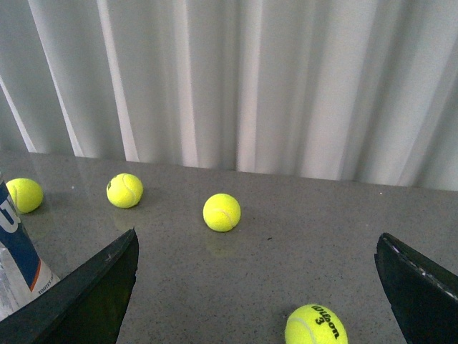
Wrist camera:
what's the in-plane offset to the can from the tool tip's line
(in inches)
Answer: 8.0 inches to the left, 5.9 inches down
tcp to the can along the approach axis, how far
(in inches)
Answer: approximately 4.3 inches
